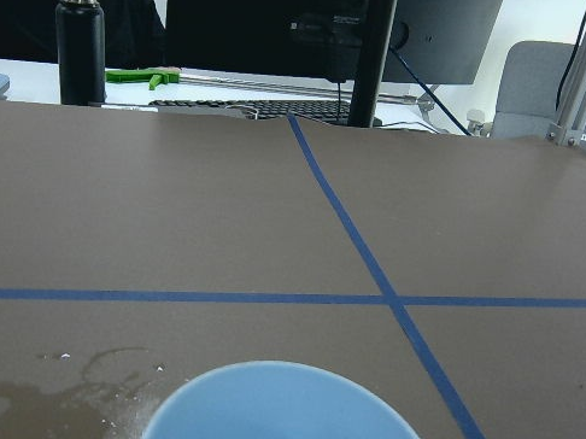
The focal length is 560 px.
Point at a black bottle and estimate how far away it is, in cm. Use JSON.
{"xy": [77, 11], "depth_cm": 81.8}
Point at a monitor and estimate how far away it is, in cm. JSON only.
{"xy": [270, 16], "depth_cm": 76.3}
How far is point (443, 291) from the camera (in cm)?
38.7
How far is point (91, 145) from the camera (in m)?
0.554
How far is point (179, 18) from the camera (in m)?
0.733
